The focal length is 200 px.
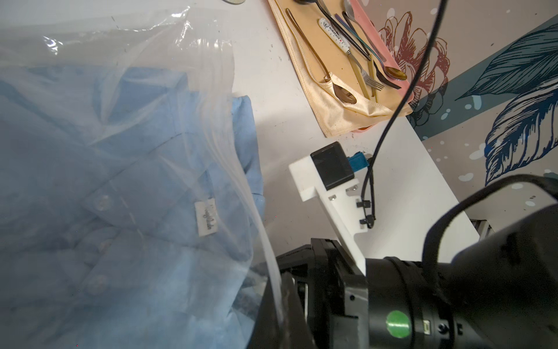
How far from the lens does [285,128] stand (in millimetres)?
285

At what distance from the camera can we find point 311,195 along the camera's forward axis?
0.142 metres

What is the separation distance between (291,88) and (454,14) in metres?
0.358

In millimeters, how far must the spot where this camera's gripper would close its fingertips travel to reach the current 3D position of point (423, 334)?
95

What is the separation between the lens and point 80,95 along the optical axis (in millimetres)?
165

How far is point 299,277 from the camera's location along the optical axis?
13.5cm

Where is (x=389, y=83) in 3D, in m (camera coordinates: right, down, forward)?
(0.243, -0.178, 0.426)

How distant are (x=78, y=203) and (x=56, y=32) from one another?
0.165 metres

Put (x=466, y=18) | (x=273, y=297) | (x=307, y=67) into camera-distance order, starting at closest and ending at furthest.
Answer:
(x=273, y=297) → (x=307, y=67) → (x=466, y=18)

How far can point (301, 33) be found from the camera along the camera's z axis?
1.168 feet

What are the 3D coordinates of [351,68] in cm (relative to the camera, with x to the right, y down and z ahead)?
(15.1, -19.5, 39.9)

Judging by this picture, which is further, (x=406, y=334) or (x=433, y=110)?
(x=433, y=110)

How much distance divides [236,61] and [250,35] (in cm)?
6.3

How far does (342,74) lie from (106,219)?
403 millimetres

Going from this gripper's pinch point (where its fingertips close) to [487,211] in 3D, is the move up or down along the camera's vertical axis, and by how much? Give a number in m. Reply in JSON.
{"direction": "down", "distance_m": 0.037}

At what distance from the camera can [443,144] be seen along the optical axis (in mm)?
463

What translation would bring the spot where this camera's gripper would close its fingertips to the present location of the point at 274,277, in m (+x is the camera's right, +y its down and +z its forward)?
(-0.002, -0.006, -0.008)

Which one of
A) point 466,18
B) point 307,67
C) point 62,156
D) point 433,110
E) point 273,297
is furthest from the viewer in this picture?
point 433,110

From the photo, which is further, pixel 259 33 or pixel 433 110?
pixel 433 110

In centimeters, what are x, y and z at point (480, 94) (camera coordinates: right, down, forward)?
(40.3, -14.2, 38.7)

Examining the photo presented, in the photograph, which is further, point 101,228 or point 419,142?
point 419,142

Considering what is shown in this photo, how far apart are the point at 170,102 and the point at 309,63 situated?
24.3cm

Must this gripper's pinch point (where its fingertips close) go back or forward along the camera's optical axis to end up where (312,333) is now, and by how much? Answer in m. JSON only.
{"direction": "forward", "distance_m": 0.028}

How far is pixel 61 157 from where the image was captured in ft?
0.482

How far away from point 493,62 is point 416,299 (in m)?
0.474

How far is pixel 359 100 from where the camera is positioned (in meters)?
0.358

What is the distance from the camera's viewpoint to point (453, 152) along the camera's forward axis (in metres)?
0.454
